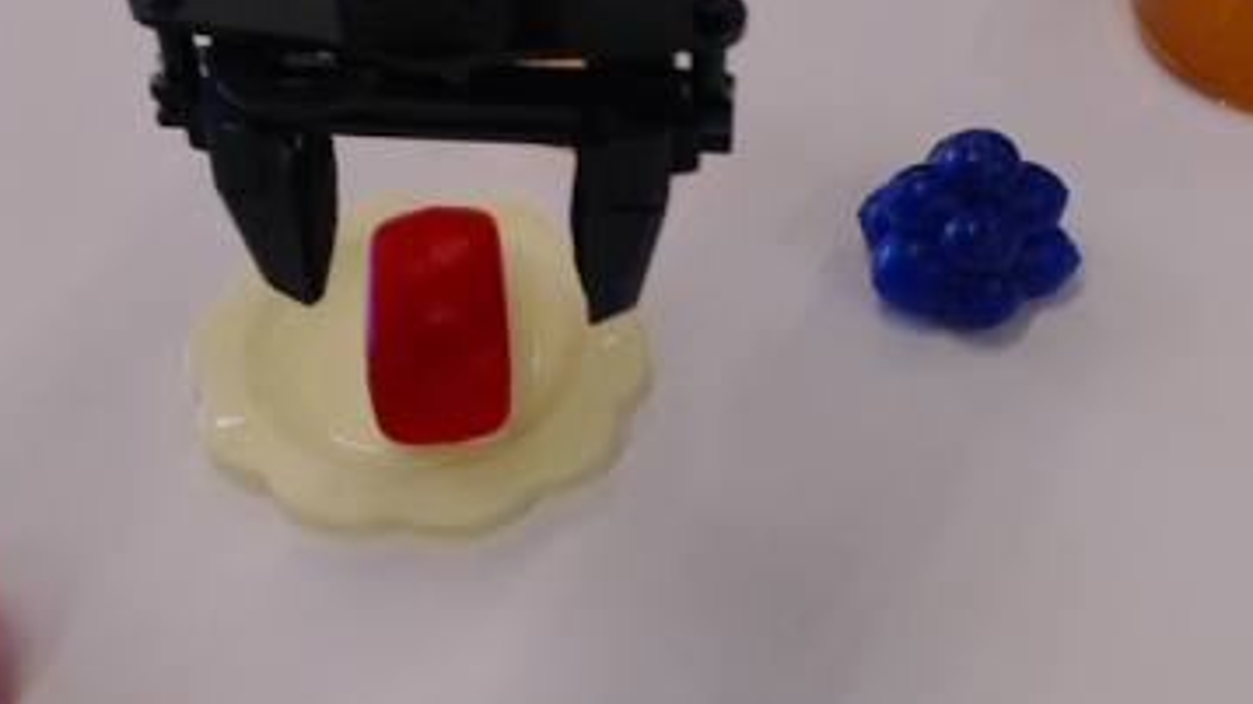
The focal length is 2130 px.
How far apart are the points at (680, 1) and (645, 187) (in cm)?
3.2
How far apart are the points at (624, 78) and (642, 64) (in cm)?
0.5
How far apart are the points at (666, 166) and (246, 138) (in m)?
0.072
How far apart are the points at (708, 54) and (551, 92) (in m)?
0.031
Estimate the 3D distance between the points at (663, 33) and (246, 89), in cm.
7.2
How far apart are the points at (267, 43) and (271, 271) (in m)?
0.046
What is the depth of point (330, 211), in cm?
40.7
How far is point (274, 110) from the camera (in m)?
0.364
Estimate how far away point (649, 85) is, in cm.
35.6
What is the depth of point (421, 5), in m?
0.340
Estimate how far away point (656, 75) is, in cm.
35.8
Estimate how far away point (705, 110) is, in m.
0.362
